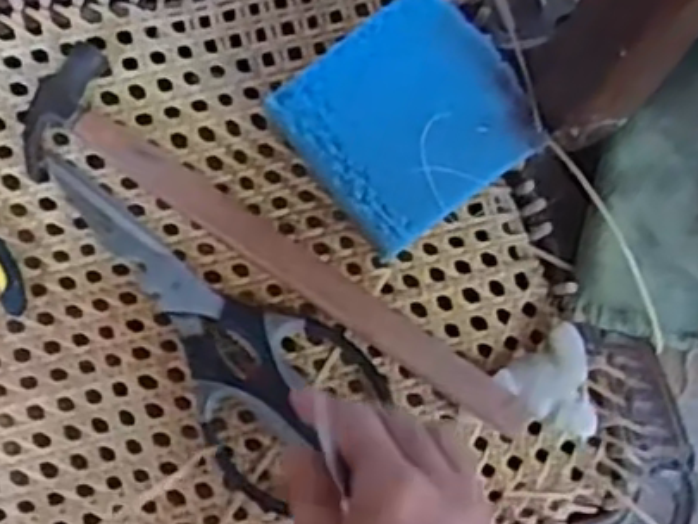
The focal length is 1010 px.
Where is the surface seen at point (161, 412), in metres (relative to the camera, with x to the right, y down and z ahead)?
(-0.088, 0.071, 0.472)

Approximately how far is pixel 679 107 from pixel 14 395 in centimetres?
32.9

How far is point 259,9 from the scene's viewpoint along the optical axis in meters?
0.485

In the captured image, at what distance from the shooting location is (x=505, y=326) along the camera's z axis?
0.493 m

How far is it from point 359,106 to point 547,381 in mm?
157

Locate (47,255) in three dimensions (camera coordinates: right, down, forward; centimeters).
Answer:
(-14.1, -0.3, 46.7)

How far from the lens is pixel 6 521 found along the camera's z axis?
0.460 meters

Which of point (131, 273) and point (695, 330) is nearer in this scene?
point (131, 273)

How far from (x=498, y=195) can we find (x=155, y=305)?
0.565 ft

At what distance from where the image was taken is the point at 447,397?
1.585ft

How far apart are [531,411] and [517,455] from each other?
0.026 metres

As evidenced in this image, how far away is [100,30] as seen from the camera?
476mm

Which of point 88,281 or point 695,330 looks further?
point 695,330

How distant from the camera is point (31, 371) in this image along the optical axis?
0.464 m

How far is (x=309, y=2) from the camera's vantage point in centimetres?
48.7

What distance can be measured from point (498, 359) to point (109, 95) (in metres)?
0.224

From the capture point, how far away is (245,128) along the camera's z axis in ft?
1.581

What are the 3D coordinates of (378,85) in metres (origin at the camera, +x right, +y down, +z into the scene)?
(0.013, -0.077, 0.439)

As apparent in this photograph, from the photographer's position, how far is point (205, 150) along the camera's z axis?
478 mm

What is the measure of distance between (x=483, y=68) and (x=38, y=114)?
202mm
